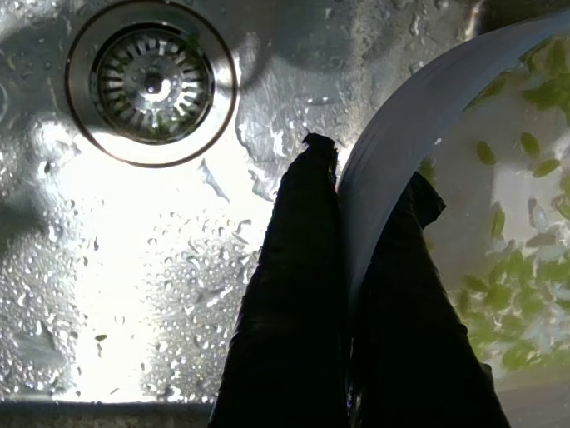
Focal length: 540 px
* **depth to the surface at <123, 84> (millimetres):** 378
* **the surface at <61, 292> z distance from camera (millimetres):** 419
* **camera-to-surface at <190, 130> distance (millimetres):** 397
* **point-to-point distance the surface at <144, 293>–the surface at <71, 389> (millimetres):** 105
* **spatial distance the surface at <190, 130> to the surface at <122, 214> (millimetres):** 82
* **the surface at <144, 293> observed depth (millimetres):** 432
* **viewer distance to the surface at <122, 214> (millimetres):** 408
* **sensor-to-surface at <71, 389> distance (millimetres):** 447
